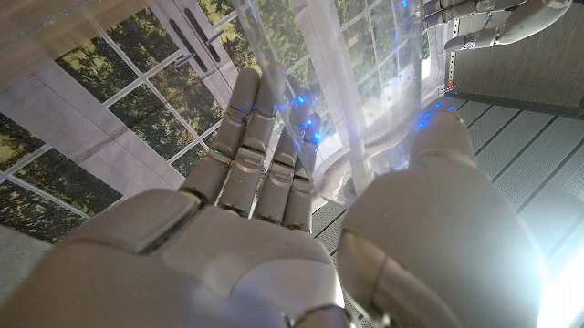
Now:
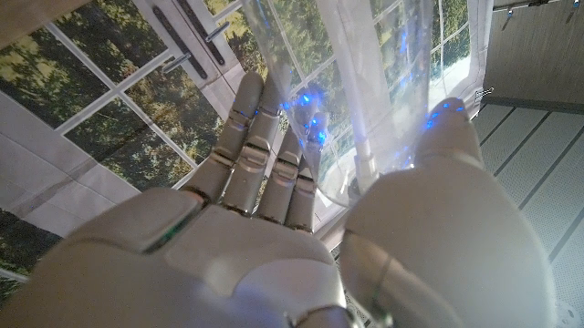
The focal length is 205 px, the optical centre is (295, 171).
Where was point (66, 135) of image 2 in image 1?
[109, 108]
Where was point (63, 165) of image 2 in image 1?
[106, 129]
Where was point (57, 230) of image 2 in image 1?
[99, 176]
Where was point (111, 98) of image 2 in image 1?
[139, 83]
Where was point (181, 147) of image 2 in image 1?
[187, 121]
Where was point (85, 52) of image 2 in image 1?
[123, 51]
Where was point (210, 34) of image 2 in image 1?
[209, 39]
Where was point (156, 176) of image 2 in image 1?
[168, 142]
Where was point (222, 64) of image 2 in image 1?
[218, 61]
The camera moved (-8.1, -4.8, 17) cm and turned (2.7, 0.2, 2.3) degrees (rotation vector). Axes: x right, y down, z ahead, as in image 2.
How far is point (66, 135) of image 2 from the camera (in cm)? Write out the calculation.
Match in image 1: (109, 108)
Lens distortion: small
Without the rotation = (109, 108) rotated by (-2.7, -0.2, -2.3) degrees = (108, 126)
Shift in x = 108 - 66 = 42 px
Pixels from centre = 108 - 295 = -187 px
Depth = (focal length × move right - pixels from centre × move ahead) / shift = (205 × (-8.1) - (-187) × 17) / 42 = (-1660.5 - (-3179)) / 42 = 1518.5 / 42 = 36.2 cm
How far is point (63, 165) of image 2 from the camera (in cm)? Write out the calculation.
Match in image 1: (106, 129)
Lens distortion: small
Without the rotation = (106, 129) rotated by (-2.7, -0.2, -2.3) degrees = (105, 146)
Shift in x = 105 - 63 = 42 px
Pixels from centre = 105 - 295 = -190 px
Depth = (focal length × move right - pixels from centre × move ahead) / shift = (205 × (-8.1) - (-190) × 17) / 42 = (-1660.5 - (-3230)) / 42 = 1569.5 / 42 = 37.4 cm
